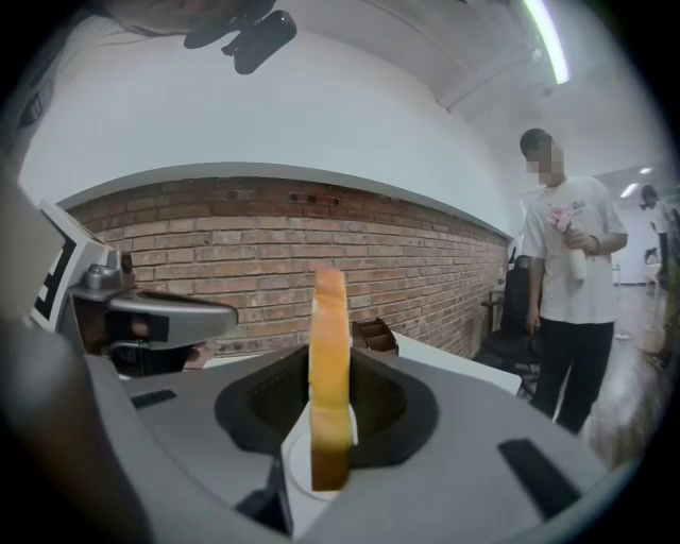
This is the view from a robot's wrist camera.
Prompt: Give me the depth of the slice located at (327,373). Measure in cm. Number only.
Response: 8.0

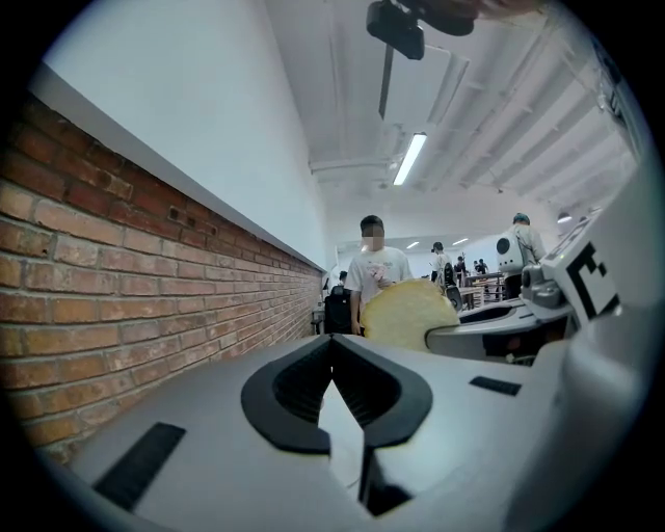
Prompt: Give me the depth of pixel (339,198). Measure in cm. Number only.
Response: 356.3

